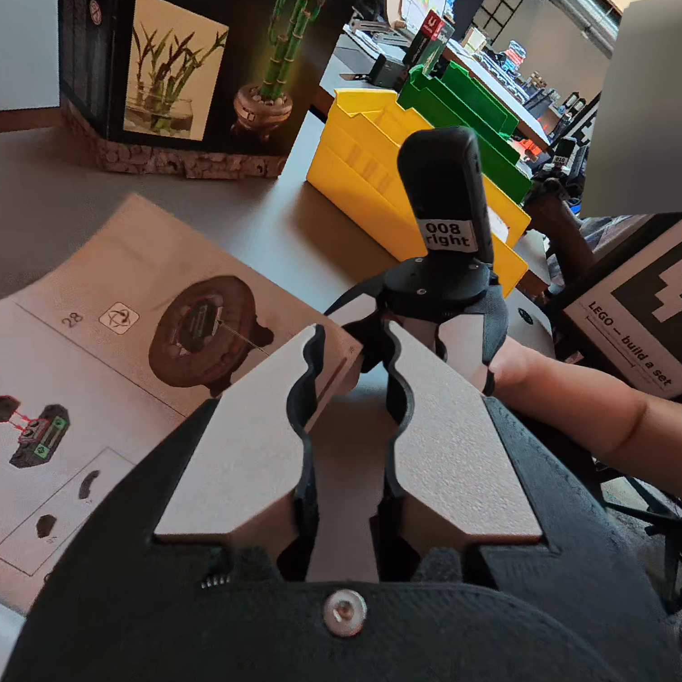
Prompt: What's the camera's distance to the dark set box @ (166, 43) in mm? A rough figure will do.
Response: The depth is 256 millimetres.

Prompt: Camera-to-yellow bin @ (358, 160) range in mm? A rough figure will do.
Response: 419 millimetres, roughly.

Prompt: Estimate the camera's range to the surface at (413, 571). Use mm. A rough figure will do.
Response: I'd estimate 212 millimetres.

Prompt: Between the surface at (73, 281) and the dark set box @ (166, 43), what's the distance in mm? A rough figure will do.
Response: Roughly 170 millimetres.

